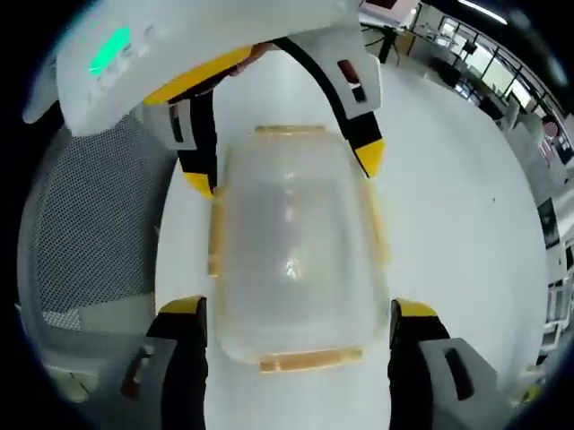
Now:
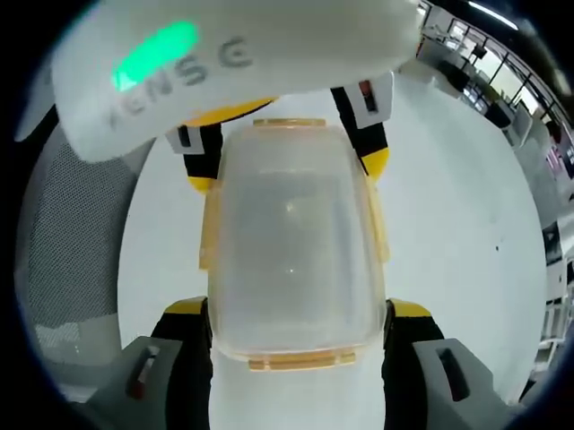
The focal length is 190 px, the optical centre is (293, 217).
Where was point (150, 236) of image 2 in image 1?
hidden
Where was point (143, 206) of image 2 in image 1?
hidden
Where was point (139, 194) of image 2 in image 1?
hidden
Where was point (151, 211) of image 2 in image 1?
hidden
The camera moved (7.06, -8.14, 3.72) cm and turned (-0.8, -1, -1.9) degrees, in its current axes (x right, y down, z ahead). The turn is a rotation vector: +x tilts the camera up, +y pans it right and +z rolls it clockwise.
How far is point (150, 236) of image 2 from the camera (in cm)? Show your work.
Same point in image 1: hidden, so can't triangulate
Depth ≈ 18.0 cm
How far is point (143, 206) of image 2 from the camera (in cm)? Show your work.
Same point in image 1: hidden, so can't triangulate
Depth ≈ 19.3 cm
